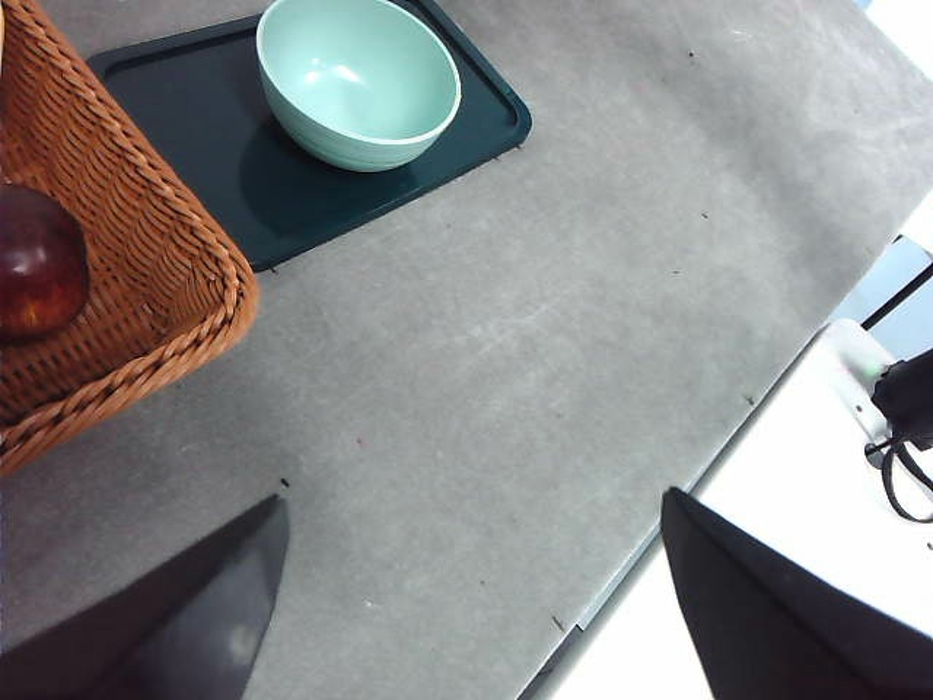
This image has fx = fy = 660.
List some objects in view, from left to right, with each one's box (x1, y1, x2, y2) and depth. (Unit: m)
brown wicker basket: [0, 0, 258, 475], 0.321 m
dark red apple: [0, 185, 89, 343], 0.272 m
dark green tray: [89, 0, 531, 271], 0.405 m
mint green bowl: [257, 0, 461, 172], 0.452 m

